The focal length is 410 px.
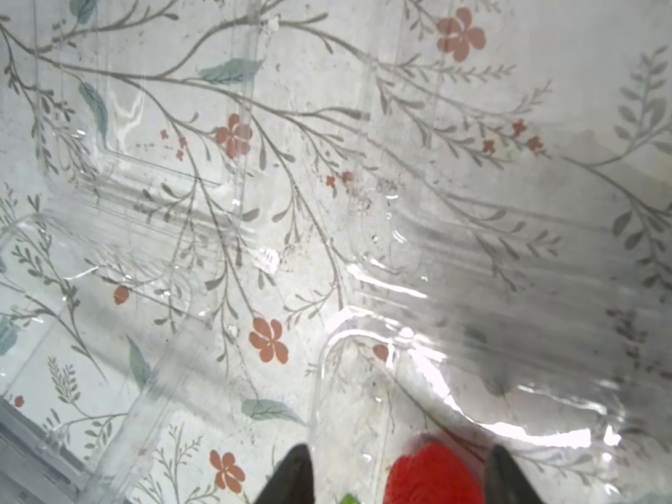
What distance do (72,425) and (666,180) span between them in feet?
0.910

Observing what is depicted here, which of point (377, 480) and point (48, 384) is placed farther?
point (48, 384)

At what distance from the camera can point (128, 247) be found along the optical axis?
197 millimetres

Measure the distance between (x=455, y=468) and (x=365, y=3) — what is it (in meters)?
0.143

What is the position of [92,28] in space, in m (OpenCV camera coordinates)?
(-0.098, -0.086, 0.185)

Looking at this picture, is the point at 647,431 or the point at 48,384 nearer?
the point at 647,431

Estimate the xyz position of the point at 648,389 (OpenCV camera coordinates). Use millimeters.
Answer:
(90, 37, 108)

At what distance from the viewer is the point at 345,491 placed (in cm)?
16.4

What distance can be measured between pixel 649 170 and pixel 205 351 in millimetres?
173

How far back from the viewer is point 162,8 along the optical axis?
16.7cm

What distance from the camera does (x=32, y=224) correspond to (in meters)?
0.225

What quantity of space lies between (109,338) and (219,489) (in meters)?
0.082

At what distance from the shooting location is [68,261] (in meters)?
0.217

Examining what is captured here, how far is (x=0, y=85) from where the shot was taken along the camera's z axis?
0.716 ft

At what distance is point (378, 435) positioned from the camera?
0.503ft

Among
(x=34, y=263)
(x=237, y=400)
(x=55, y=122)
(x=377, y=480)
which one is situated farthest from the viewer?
(x=34, y=263)

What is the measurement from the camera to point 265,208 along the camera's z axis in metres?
0.160

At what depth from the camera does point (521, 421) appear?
127 millimetres

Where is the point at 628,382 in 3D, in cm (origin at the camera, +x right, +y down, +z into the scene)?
(8.6, 3.6, 11.0)

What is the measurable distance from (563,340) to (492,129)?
0.063 meters

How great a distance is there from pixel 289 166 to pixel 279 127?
13 millimetres

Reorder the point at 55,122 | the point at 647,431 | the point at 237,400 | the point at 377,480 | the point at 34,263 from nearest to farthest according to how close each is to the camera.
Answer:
the point at 647,431
the point at 377,480
the point at 237,400
the point at 55,122
the point at 34,263

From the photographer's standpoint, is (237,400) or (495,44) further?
(237,400)
